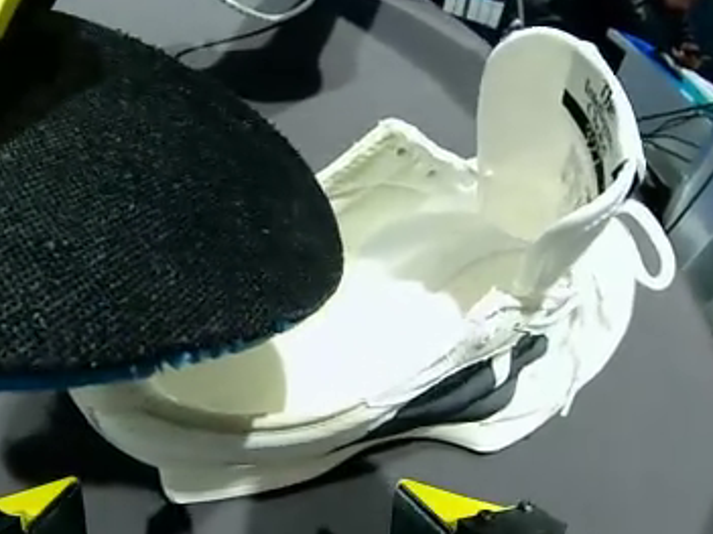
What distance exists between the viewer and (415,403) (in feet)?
0.409

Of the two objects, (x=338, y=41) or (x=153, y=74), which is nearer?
(x=153, y=74)

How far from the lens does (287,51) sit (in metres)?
0.399

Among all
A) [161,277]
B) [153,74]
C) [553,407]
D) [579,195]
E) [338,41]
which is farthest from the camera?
[338,41]

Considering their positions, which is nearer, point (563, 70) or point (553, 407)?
point (563, 70)

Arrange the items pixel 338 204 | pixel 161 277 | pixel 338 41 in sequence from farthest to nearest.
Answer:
1. pixel 338 41
2. pixel 338 204
3. pixel 161 277

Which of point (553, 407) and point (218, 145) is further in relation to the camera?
point (553, 407)

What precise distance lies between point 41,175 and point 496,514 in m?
0.105

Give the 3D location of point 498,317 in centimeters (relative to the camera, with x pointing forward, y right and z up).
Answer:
(11.3, 3.9, -1.2)

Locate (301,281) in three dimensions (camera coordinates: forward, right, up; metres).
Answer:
(0.080, -0.010, -0.003)

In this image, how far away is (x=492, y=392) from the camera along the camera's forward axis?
169mm

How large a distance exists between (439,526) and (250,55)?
424mm

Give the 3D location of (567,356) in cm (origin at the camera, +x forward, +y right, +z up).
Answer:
(17.9, 9.9, -3.6)

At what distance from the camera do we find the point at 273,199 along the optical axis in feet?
0.292

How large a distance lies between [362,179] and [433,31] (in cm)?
45.2

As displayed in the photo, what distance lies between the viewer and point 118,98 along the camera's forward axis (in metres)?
0.070

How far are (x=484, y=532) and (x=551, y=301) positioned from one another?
0.082 metres

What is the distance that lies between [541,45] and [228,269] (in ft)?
0.331

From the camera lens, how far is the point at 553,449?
205mm

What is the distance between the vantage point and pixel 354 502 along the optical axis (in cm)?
17.5

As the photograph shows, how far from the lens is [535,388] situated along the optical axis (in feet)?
0.580

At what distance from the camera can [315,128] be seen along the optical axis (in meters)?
0.323

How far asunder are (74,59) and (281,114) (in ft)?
0.901
